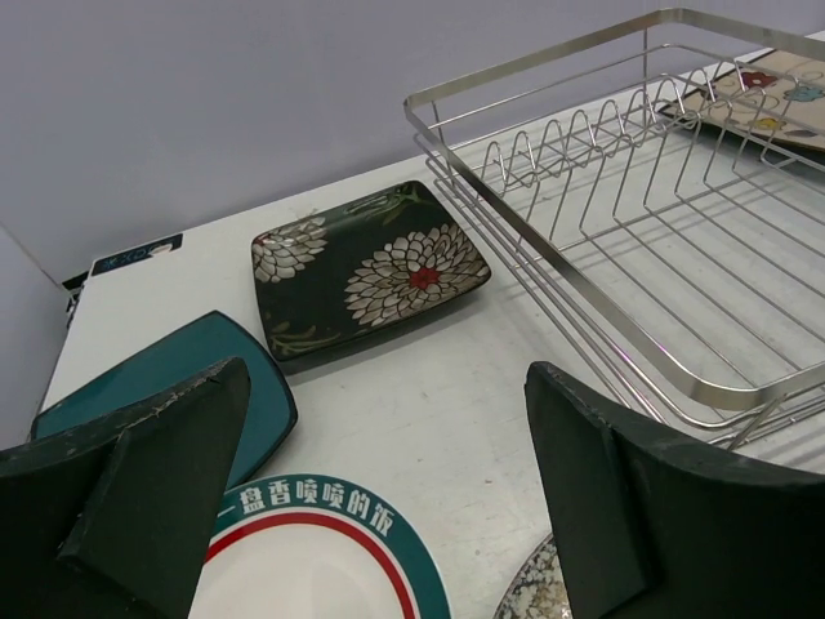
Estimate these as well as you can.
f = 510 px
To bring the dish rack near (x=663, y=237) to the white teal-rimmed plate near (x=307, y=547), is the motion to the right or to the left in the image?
Left

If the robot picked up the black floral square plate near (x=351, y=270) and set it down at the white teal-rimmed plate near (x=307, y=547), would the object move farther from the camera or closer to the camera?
Closer

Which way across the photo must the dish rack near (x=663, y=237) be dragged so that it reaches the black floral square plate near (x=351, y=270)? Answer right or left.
Left

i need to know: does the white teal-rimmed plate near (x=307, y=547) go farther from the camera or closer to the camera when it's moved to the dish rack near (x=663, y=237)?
Farther

